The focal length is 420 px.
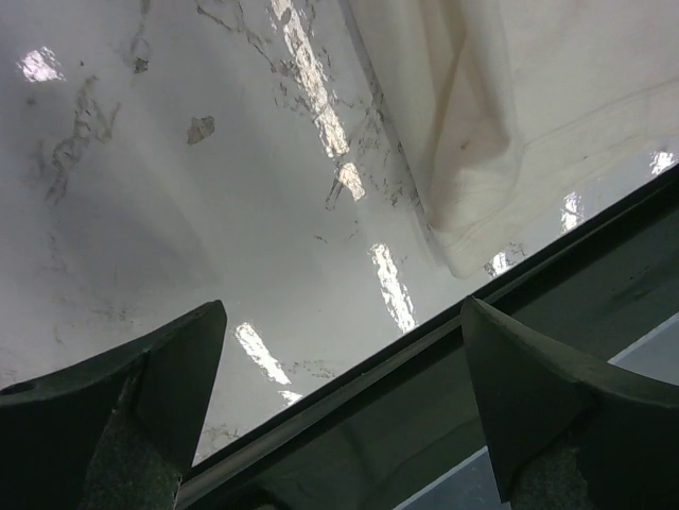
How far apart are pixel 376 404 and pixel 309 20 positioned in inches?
7.64

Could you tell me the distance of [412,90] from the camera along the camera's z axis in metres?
0.154

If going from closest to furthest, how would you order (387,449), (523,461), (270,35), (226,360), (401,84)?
(523,461), (270,35), (401,84), (226,360), (387,449)

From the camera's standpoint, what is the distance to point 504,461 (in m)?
0.110

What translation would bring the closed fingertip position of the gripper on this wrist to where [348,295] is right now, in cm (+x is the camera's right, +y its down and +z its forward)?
(0.3, 0.0, 4.3)

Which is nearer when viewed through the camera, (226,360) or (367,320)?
(226,360)

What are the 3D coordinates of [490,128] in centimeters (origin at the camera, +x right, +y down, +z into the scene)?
(6.1, -5.3, 17.3)

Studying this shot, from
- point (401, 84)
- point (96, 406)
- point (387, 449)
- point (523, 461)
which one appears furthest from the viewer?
point (387, 449)

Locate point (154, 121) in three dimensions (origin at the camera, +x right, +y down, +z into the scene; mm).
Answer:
(-59, -41, 127)

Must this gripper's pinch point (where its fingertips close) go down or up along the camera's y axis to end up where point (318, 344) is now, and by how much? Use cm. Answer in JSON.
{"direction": "down", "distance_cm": 2.4}

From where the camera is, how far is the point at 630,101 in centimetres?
20.6

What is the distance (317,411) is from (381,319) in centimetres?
6.4

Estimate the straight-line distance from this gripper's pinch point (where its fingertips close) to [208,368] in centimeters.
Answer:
4.8

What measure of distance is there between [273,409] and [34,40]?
0.173 meters

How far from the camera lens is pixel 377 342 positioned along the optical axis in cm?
21.6

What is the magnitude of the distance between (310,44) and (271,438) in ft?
0.618

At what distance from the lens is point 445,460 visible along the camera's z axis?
0.297 m

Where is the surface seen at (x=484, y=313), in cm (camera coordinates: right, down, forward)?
(4.2, 1.7, 12.5)

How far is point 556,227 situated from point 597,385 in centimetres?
17.8

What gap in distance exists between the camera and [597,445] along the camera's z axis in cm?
6.9

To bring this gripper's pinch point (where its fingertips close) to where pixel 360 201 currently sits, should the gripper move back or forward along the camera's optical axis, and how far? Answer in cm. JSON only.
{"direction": "forward", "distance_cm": 2.1}

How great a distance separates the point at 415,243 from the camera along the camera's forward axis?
0.193 metres

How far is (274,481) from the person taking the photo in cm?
23.2

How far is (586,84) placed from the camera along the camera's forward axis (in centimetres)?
18.9

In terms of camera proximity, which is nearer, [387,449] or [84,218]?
[84,218]

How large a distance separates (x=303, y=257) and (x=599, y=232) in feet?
0.623

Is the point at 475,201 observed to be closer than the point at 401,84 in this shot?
No
